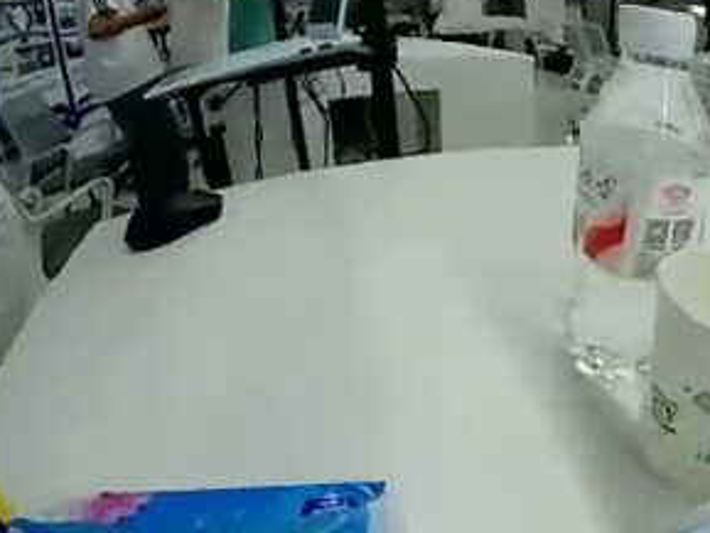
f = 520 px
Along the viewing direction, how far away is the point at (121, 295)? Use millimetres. Close to 402 mm.
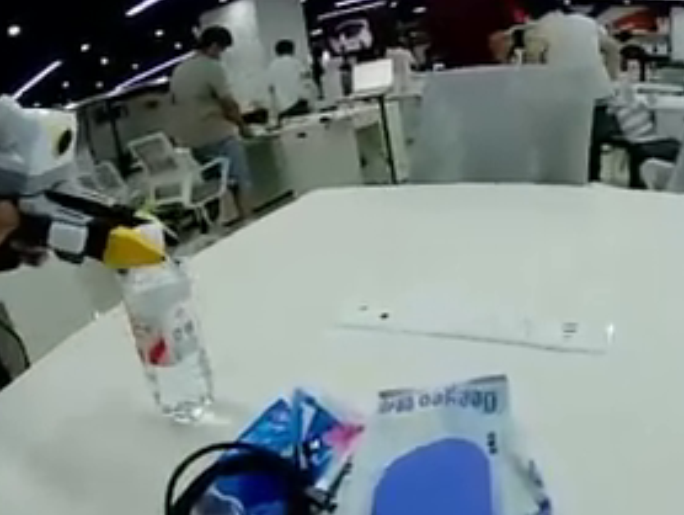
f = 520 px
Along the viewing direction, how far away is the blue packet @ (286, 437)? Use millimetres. Close to 404 mm.
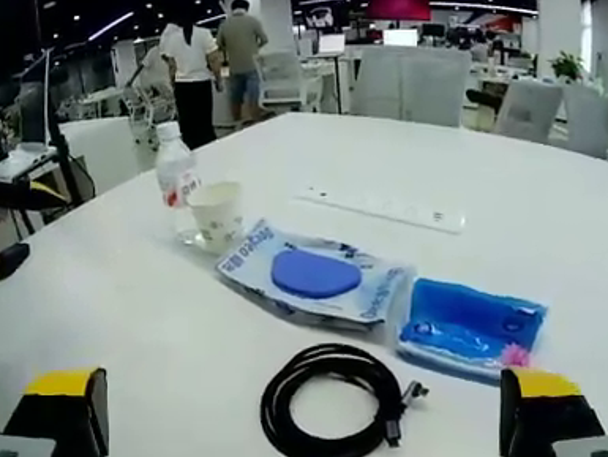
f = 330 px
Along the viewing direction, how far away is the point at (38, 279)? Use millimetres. Close to 425 mm.
